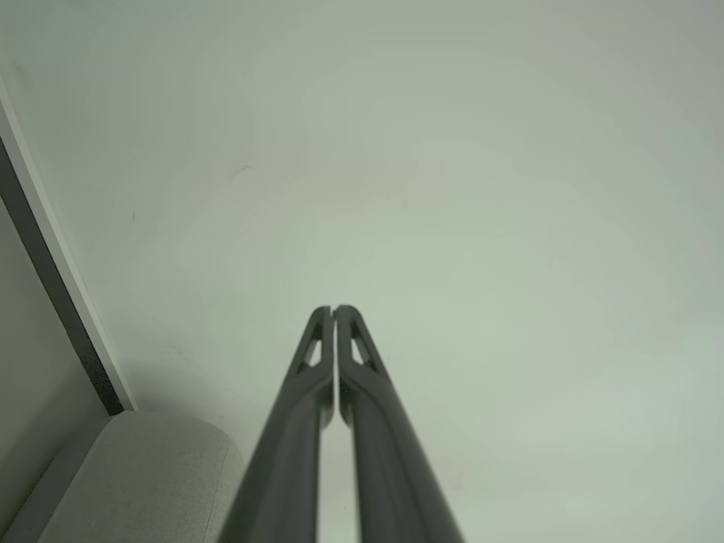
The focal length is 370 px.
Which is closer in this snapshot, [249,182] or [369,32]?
[369,32]

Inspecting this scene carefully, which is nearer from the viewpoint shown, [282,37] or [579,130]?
[282,37]

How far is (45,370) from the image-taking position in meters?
0.583

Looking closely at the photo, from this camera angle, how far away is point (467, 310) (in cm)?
68.1

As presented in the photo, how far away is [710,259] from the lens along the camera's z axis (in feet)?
2.128

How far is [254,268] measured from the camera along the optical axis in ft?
1.993

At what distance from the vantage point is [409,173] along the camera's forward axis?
0.547 metres

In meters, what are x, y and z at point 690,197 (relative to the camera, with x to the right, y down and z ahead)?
(0.495, -0.112, 0.591)

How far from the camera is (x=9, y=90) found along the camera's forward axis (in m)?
0.440

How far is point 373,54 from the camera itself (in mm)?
466

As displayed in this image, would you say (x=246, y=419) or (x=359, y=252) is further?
(x=246, y=419)

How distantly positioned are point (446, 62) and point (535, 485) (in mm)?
1050

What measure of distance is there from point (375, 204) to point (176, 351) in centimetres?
48.0

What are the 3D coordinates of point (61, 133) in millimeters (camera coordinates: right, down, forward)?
(-419, -195, 474)

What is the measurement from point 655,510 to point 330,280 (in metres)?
1.260

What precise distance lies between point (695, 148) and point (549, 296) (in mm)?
288

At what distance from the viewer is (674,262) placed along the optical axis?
2.125 feet

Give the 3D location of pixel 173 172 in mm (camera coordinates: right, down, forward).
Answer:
(-273, -145, 516)

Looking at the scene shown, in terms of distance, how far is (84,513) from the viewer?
0.468 m

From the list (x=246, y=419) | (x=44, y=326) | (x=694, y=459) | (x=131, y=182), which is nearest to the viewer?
(x=131, y=182)

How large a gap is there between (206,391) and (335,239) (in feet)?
1.487

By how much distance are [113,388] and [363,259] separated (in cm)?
60.4

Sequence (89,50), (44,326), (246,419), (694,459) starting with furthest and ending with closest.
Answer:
1. (694,459)
2. (246,419)
3. (44,326)
4. (89,50)
